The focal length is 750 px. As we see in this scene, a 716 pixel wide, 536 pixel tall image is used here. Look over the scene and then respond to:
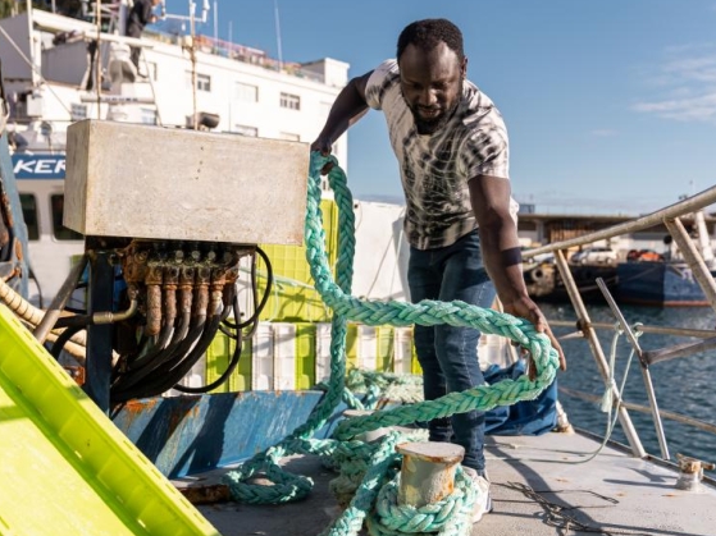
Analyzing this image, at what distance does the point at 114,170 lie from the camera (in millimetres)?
1993

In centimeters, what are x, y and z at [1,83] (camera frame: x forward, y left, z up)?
(408, 187, 97)

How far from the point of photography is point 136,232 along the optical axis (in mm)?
2028

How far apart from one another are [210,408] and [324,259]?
35.6 inches

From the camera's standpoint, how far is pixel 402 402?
13.6ft

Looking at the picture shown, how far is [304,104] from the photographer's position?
2822 centimetres

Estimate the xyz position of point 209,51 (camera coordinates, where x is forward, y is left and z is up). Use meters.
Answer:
(26.20, 5.10, 7.46)

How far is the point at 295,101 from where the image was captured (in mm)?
28212

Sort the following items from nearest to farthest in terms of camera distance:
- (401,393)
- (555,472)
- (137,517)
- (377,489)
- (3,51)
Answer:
1. (137,517)
2. (377,489)
3. (555,472)
4. (401,393)
5. (3,51)

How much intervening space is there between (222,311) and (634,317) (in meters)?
28.9

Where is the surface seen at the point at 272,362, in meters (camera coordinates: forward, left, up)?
(7.46, 0.84, -0.94)

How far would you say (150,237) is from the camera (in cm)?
204

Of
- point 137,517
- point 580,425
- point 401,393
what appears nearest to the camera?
point 137,517

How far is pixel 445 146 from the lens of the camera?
250cm

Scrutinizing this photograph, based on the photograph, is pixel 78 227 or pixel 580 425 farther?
pixel 580 425

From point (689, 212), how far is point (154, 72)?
2211 cm

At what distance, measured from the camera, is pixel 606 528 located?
249 centimetres

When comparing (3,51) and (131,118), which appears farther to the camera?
(3,51)

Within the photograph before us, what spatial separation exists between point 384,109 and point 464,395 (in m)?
1.15

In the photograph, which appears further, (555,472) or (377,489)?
(555,472)

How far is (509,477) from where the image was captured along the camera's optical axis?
3.09 m

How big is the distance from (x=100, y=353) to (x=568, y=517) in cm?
166

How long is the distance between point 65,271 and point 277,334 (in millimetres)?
4735
